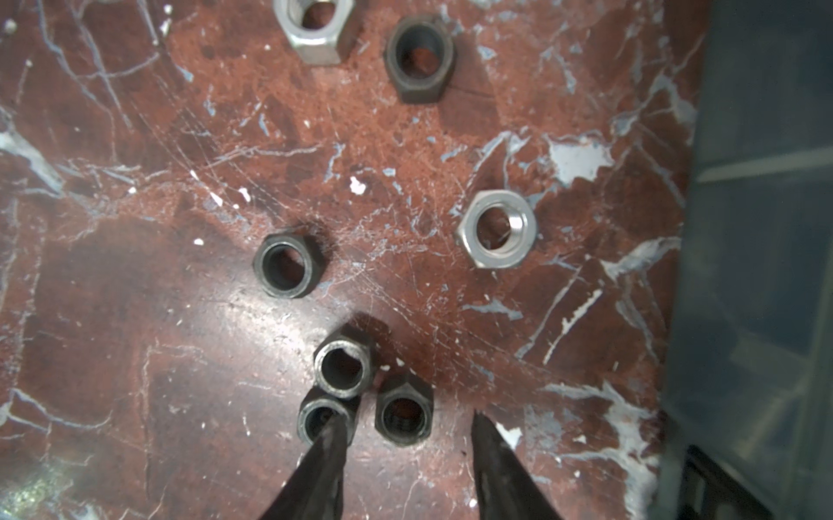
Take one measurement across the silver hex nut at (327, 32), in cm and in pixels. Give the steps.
Real span ≈ 2.3 cm
Edge pixels: (284, 32), (358, 32)
Span in pixels = 358 − 284 = 74 px
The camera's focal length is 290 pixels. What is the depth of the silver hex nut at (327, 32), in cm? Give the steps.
Distance from the camera = focal length × real span / span in pixels = 290 × 2.3 / 74 = 9.0 cm
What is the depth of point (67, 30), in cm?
10.6
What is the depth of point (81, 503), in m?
0.130
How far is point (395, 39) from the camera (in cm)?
9.0
